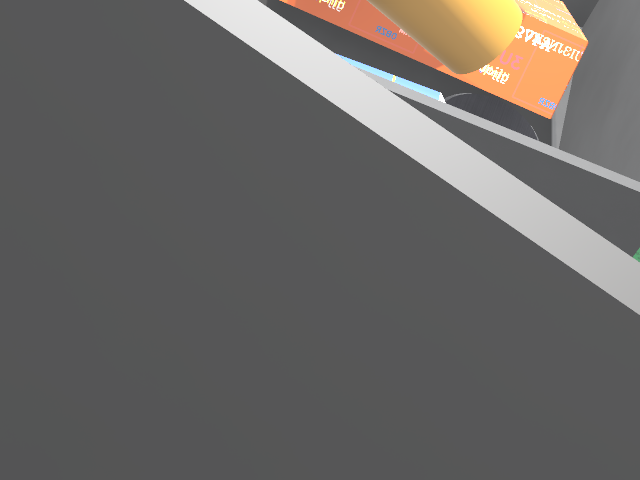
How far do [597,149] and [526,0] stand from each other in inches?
5.28

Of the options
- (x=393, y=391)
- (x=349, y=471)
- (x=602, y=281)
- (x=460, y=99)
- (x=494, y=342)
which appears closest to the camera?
(x=602, y=281)

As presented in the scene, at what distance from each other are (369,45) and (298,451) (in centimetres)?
65.1

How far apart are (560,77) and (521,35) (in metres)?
0.04

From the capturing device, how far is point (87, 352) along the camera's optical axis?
70.7cm

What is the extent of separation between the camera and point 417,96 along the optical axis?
93.9cm

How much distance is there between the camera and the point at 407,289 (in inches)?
23.12

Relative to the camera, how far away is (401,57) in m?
1.28

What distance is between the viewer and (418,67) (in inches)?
50.47

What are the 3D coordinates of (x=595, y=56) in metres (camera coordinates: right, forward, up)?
(0.204, 1.275, 0.136)

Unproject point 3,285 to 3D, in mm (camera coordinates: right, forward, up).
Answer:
(-131, 711, -19)

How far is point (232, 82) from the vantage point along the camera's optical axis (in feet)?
1.88

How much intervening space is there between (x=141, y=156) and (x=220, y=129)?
4.3 centimetres

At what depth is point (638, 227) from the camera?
966mm

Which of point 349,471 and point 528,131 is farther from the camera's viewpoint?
point 528,131

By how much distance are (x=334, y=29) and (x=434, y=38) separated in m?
0.23

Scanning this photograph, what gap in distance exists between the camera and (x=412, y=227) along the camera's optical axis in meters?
0.57

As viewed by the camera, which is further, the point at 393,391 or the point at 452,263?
the point at 393,391

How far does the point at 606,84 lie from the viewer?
3.932 feet

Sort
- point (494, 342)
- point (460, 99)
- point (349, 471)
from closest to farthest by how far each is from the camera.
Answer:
1. point (494, 342)
2. point (349, 471)
3. point (460, 99)

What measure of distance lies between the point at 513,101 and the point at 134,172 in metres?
0.58

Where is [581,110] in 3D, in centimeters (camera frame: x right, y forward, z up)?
(19.0, 124.8, 9.4)
